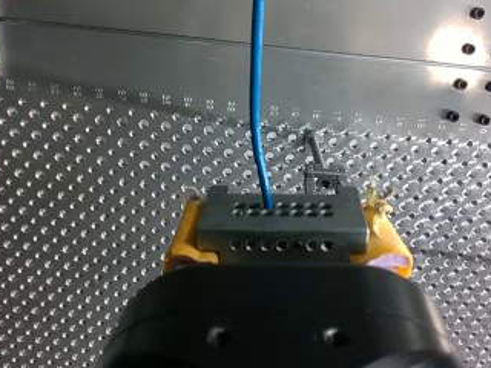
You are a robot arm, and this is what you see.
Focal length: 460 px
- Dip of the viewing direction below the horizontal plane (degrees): 68°
